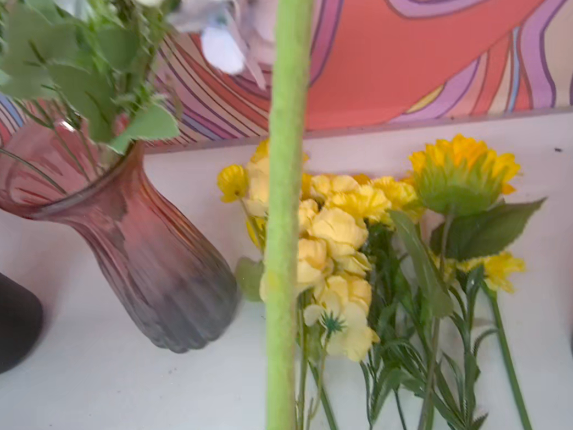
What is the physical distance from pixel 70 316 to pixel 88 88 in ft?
1.072

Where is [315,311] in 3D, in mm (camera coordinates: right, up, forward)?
(23, -76, 303)

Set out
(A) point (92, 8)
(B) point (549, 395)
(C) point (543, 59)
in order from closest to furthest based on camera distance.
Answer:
(A) point (92, 8) → (B) point (549, 395) → (C) point (543, 59)

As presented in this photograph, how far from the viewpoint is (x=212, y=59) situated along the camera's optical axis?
0.593ft

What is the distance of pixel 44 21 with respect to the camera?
16.4cm

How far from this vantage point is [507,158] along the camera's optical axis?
317 millimetres

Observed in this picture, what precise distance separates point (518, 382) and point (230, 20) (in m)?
0.327

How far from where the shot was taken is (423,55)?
1.542 feet

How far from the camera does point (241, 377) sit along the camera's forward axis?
0.340 m

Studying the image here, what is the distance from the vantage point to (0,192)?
0.211 metres

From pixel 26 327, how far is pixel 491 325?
0.474 m

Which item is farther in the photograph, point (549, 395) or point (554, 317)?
point (554, 317)

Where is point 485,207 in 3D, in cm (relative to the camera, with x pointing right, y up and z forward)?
(16.9, 0.5, 32.2)

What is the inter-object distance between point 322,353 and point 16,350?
0.328m

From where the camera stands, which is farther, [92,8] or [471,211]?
[471,211]

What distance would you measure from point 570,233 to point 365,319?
0.242m

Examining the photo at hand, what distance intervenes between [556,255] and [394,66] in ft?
0.898

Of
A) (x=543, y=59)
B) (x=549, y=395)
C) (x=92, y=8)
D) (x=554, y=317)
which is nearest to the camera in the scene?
(x=92, y=8)

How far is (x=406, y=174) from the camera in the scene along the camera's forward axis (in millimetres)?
456

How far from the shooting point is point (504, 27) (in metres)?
0.441

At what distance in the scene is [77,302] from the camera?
42.4 centimetres

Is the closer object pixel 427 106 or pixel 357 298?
pixel 357 298

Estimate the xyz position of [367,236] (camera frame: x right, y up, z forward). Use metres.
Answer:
(0.070, -0.018, 0.326)
